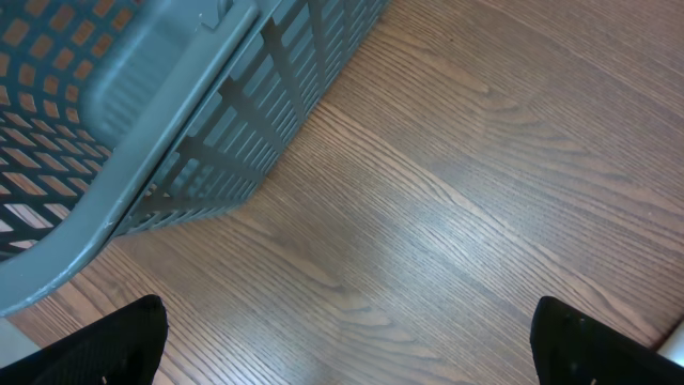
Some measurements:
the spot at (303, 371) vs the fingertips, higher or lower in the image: lower
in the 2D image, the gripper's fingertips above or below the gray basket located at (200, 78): below
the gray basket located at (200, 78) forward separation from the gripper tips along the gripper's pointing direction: 7.4 centimeters
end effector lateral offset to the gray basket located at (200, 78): left: 5.7 centimeters
